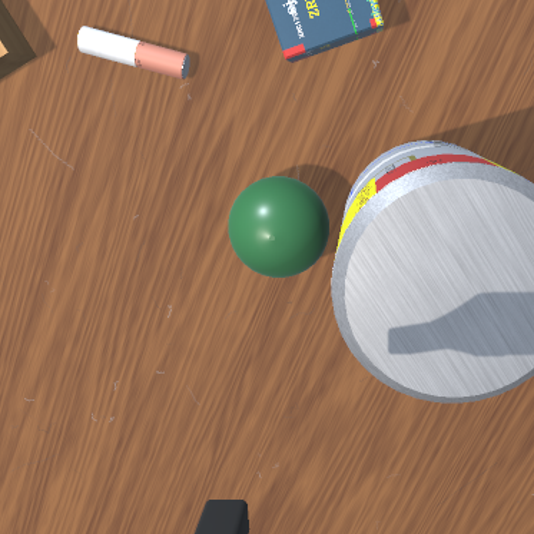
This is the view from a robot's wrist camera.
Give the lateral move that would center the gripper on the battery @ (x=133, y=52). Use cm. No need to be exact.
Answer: My estimate is 12 cm left.
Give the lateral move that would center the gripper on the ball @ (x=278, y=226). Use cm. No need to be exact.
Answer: My estimate is 6 cm left.
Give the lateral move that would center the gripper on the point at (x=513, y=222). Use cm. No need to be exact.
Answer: My estimate is 2 cm right.
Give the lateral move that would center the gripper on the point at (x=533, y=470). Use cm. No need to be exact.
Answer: My estimate is 6 cm right.
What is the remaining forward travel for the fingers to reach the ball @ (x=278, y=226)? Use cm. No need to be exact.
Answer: It's 14 cm.
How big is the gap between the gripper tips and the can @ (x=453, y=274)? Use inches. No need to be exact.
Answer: My estimate: 3 in.
